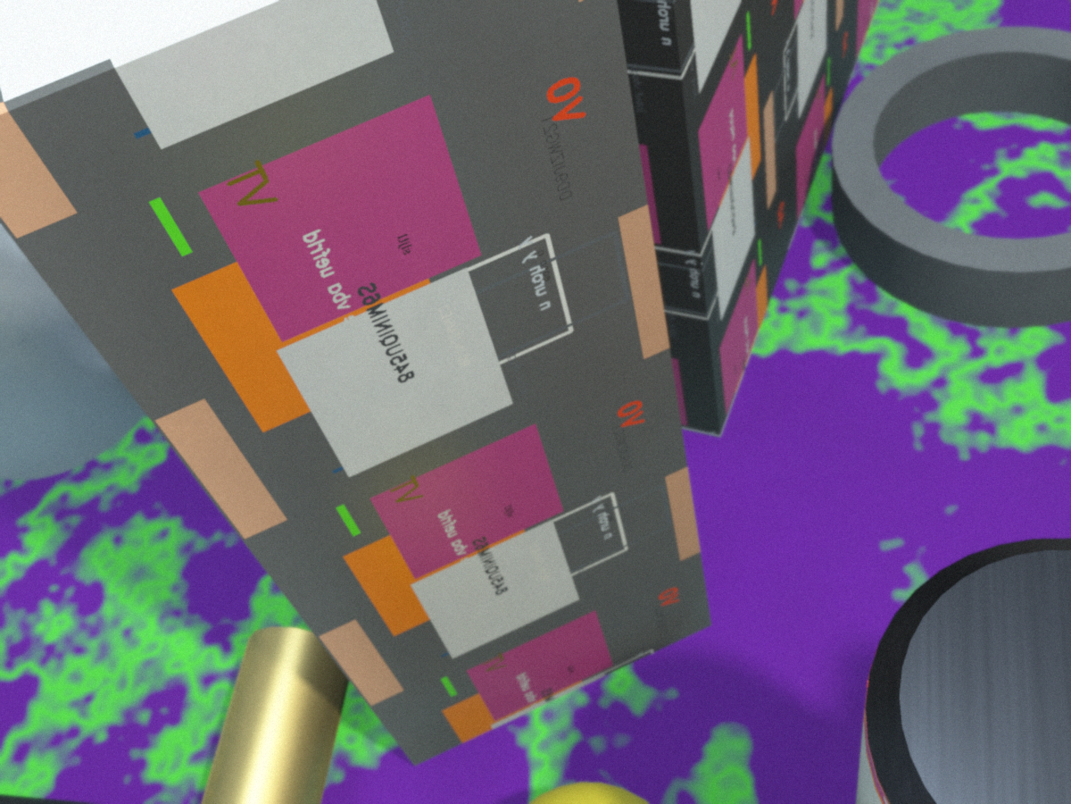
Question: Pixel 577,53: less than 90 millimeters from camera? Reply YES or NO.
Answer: NO

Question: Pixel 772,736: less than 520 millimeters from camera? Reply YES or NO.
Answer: YES

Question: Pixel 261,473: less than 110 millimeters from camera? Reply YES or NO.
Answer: NO

